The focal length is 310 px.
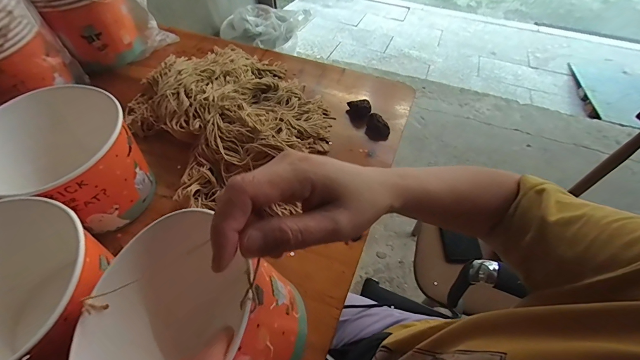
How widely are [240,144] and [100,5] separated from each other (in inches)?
14.07

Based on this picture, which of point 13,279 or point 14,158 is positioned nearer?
point 13,279

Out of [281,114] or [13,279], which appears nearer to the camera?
[13,279]

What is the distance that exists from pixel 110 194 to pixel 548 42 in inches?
106.97

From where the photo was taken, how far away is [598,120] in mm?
1460

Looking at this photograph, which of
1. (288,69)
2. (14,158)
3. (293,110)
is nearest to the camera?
(14,158)

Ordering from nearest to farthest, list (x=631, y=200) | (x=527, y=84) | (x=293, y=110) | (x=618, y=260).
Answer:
(x=618, y=260)
(x=293, y=110)
(x=631, y=200)
(x=527, y=84)

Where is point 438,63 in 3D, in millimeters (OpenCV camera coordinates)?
(714, -702, 1881)

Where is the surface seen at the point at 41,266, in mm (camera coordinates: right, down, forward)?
(-310, 96, 348)

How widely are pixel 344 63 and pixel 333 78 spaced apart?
1.116 meters

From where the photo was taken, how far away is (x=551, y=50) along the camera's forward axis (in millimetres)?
2073

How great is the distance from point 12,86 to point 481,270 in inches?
29.66

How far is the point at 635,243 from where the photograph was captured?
216 mm

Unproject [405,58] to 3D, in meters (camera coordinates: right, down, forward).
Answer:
(0.522, -0.740, 1.903)

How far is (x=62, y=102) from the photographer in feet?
1.338

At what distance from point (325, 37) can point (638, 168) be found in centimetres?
164.8

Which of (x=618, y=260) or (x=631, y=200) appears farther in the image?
(x=631, y=200)

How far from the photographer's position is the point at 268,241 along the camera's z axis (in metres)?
0.170

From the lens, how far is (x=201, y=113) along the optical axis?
0.461 m

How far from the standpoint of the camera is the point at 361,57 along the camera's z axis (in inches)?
74.44

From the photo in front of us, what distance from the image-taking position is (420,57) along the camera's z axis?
6.299 feet

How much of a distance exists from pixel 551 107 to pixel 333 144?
1543 millimetres

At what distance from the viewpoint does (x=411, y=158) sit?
4.614 ft
